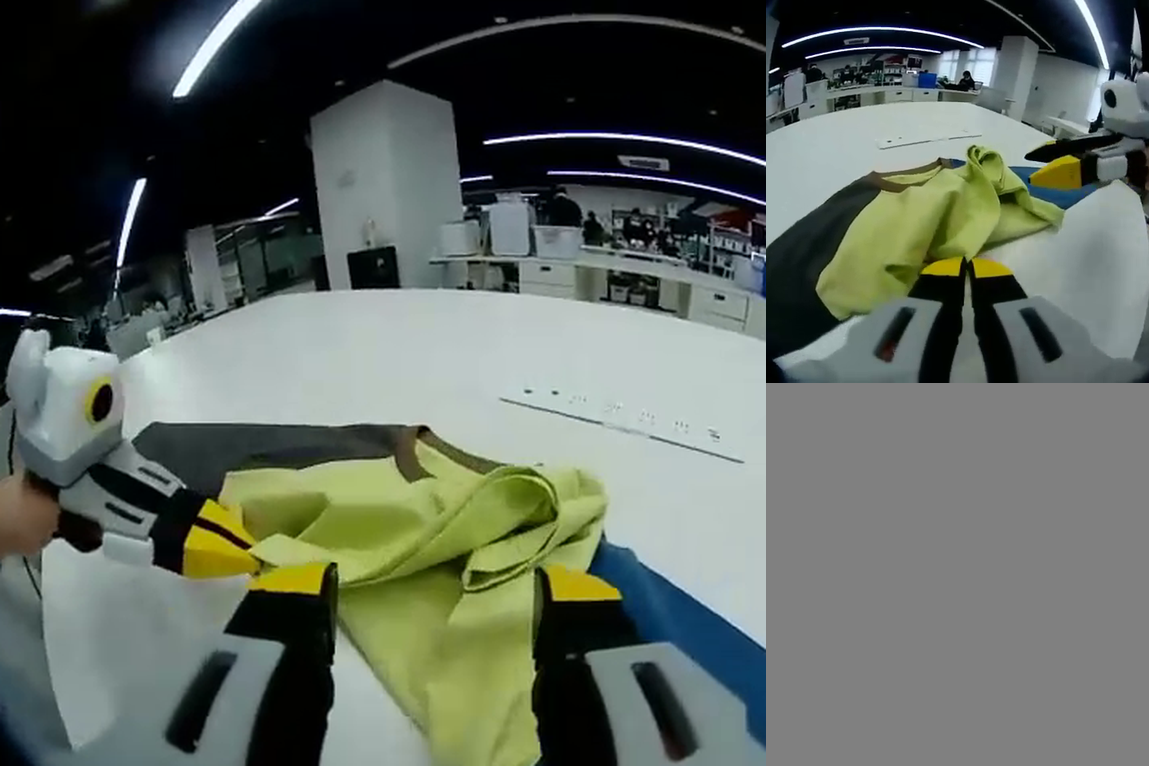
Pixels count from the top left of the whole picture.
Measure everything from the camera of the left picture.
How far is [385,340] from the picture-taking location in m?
0.62

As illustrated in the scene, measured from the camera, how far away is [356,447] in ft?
1.03

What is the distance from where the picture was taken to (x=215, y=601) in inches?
7.06

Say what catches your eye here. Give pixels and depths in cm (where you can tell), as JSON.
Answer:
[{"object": "blue template", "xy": [715, 631]}, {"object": "thin white strip", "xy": [620, 423], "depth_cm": 27.6}, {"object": "garment", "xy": [430, 527]}]

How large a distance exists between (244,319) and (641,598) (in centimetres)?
131.7

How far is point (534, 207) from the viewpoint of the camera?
2.01m

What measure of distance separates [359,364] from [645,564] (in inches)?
18.02

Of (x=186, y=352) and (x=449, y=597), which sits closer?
(x=449, y=597)

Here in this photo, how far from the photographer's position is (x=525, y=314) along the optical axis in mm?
654

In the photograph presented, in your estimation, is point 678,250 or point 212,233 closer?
point 678,250

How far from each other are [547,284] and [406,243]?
47.18 inches

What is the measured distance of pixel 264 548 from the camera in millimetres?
172

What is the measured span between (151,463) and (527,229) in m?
2.37

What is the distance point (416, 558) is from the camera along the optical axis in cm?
15.5

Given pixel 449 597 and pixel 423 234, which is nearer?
pixel 449 597

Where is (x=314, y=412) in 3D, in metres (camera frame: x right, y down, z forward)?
(-0.084, 0.036, 0.412)

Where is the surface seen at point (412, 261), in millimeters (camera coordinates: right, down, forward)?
(223, -999, 2661)

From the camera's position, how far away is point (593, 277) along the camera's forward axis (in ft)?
7.20
